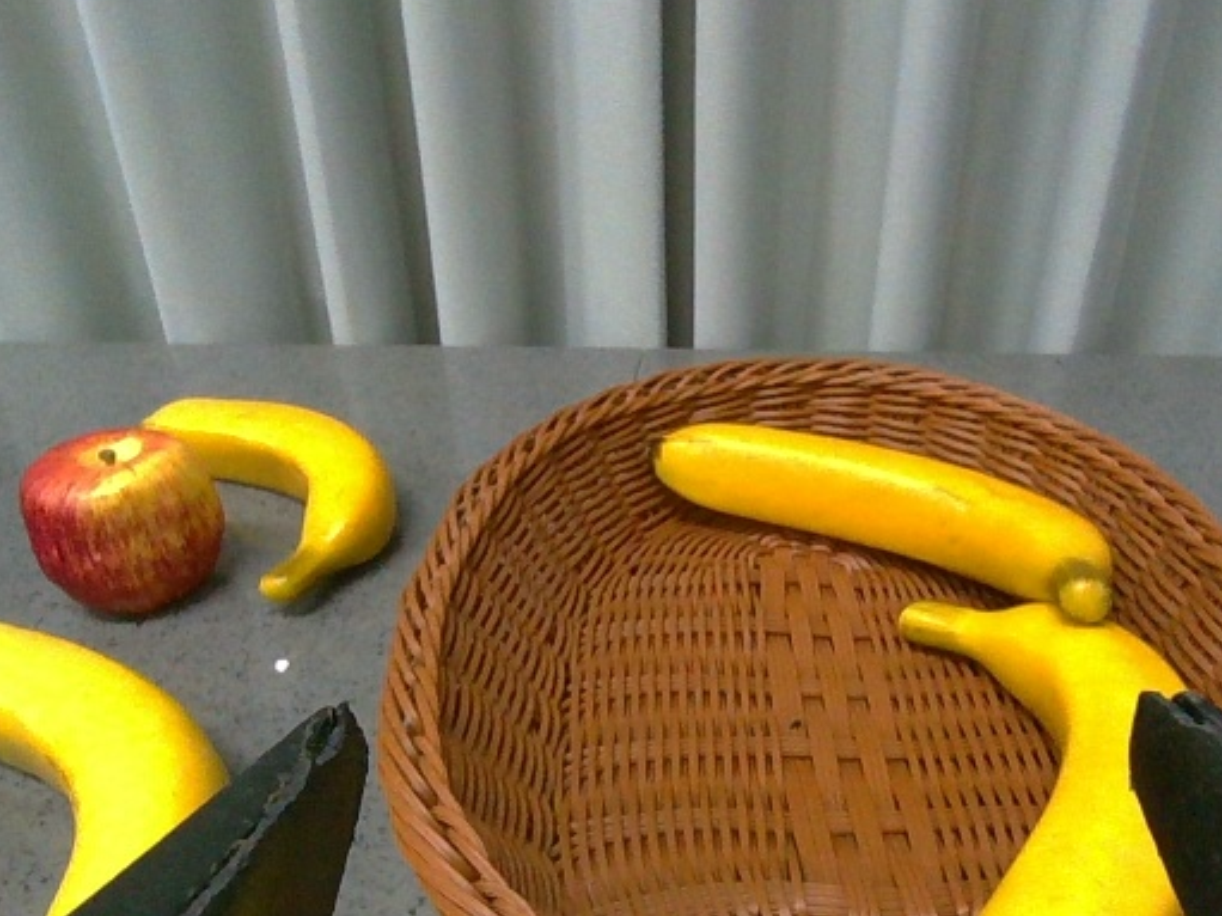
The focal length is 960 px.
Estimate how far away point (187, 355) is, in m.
0.644
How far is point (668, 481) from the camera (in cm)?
40.0
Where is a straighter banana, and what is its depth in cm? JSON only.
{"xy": [881, 505], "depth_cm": 37.0}
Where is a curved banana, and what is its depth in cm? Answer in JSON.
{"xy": [1058, 857], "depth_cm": 22.5}
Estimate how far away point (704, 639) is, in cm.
35.1
